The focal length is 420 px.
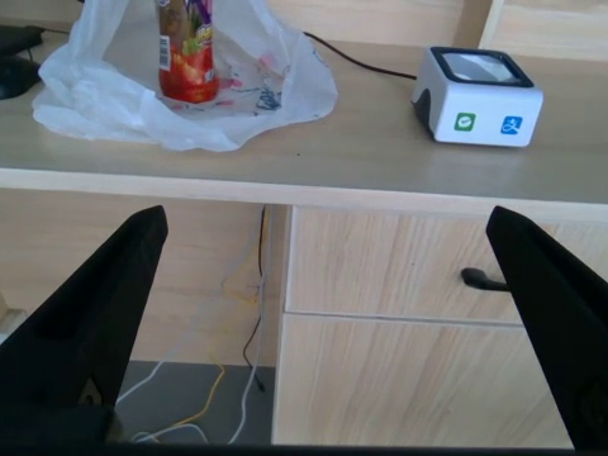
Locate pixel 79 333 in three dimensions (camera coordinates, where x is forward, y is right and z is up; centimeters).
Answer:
(7.7, -4.2, -2.0)

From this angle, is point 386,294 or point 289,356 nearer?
point 386,294

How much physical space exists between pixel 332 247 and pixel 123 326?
0.279 meters

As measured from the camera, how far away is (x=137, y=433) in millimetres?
1061

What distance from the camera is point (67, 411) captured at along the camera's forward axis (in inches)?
2.48

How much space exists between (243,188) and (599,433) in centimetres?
27.5

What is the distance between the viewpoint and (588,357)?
8.3 centimetres

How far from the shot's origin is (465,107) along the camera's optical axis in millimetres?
386

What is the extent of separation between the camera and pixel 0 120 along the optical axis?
387 millimetres

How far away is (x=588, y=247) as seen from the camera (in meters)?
0.368

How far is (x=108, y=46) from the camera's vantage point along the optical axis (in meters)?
0.448

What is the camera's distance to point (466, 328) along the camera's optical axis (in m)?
0.430

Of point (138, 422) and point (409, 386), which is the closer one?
point (409, 386)

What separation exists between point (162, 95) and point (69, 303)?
0.407 metres

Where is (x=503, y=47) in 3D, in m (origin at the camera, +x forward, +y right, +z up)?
(0.723, 0.344, 0.311)

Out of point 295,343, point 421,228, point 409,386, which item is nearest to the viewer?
point 421,228

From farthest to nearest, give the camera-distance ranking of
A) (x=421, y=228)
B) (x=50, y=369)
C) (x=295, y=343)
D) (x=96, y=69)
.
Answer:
1. (x=295, y=343)
2. (x=421, y=228)
3. (x=96, y=69)
4. (x=50, y=369)

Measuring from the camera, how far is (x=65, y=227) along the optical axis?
36.41 inches

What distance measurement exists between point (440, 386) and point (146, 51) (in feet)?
1.722

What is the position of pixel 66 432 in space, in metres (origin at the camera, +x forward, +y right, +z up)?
(0.059, -0.035, -0.030)

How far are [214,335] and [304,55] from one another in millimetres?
868

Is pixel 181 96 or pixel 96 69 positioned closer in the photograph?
pixel 96 69

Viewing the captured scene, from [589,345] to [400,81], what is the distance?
0.525 metres
